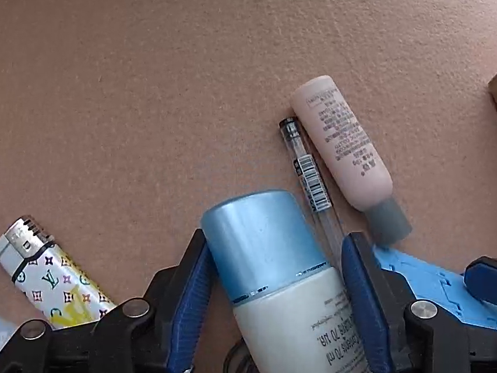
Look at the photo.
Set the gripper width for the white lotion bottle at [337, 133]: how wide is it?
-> 0.020 m
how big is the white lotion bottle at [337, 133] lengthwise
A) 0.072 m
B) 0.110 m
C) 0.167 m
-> A
